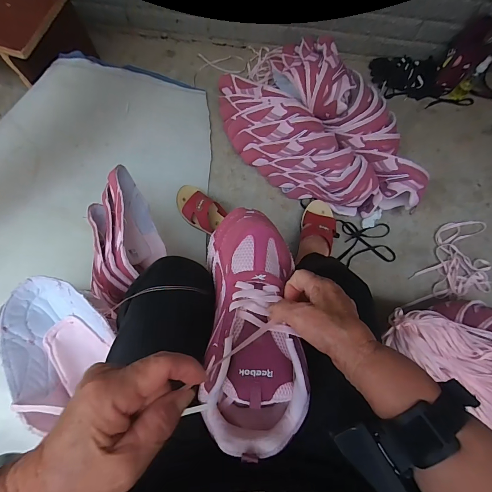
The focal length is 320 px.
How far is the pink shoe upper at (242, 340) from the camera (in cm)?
35.5
